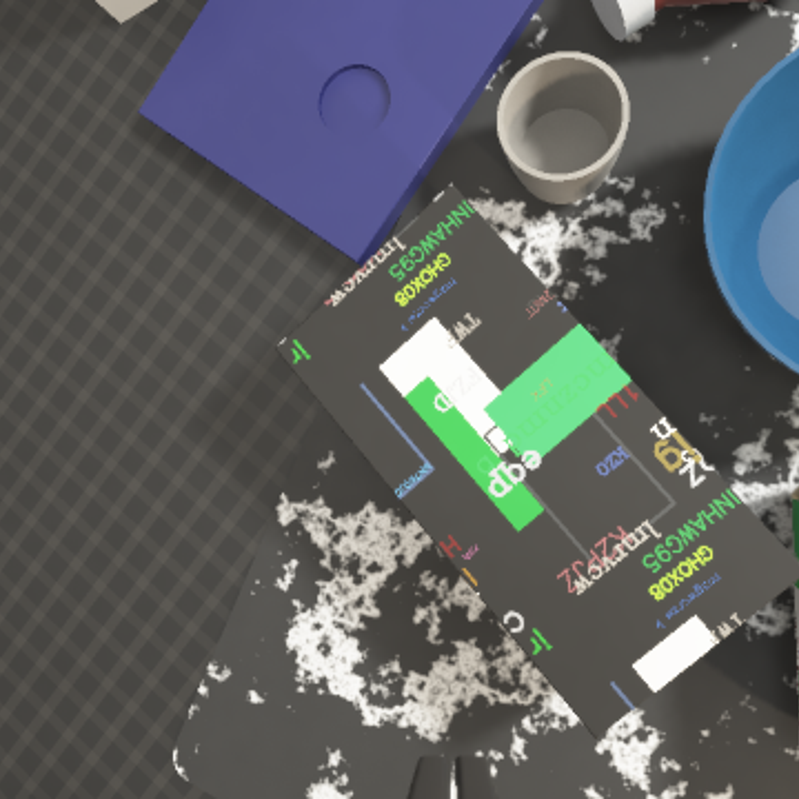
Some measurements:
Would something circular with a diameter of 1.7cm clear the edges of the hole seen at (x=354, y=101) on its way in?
Yes.

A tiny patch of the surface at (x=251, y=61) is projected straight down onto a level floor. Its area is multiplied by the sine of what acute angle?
90 degrees.

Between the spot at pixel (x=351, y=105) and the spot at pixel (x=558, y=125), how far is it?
9.5cm.

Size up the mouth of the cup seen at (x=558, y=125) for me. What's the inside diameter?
4.6cm.

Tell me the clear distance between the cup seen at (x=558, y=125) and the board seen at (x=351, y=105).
2.6cm.

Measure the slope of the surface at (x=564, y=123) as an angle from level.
0 degrees.

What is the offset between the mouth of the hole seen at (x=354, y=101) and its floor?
0.3cm.

